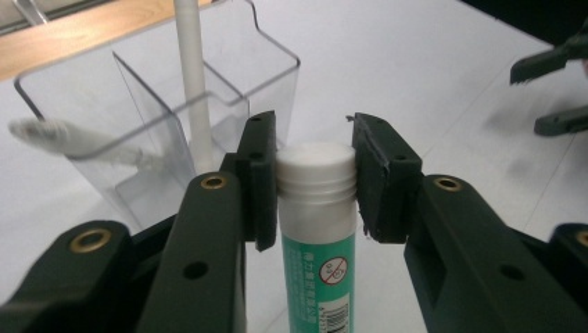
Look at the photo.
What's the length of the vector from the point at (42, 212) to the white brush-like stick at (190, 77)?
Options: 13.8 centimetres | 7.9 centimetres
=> 13.8 centimetres
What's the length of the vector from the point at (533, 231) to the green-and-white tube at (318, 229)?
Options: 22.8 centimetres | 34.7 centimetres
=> 22.8 centimetres
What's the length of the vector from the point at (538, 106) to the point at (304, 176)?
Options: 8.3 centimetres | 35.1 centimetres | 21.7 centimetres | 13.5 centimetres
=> 35.1 centimetres
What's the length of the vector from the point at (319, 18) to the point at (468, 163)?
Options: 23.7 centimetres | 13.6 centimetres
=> 23.7 centimetres
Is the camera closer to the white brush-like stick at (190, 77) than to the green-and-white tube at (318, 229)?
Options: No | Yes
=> No
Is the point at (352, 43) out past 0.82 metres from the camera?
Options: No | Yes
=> No
